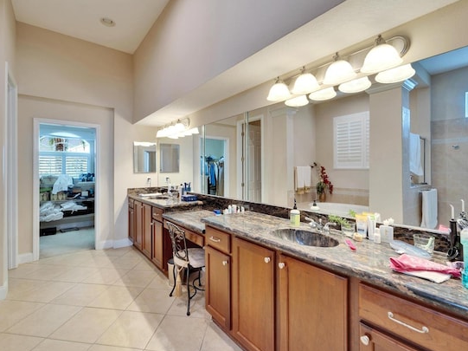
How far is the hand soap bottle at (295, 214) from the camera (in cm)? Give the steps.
Edges: (294, 198), (297, 226)
True size ~ 23.8 cm
Size in pixels = sqrt((297 - 294)**2 + (226 - 198)**2) = 28 px
Focal length ~ 230 px
Distance from the camera = focal length * true size / size in pixels = 230 * 23.8 / 28 = 195.5 cm
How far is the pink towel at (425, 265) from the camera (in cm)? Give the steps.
Edges: (390, 262), (459, 270)
True size ~ 30.4 cm
Size in pixels = sqrt((459 - 390)**2 + (270 - 262)**2) = 69 px
Distance from the camera = focal length * true size / size in pixels = 230 * 30.4 / 69 = 101.3 cm
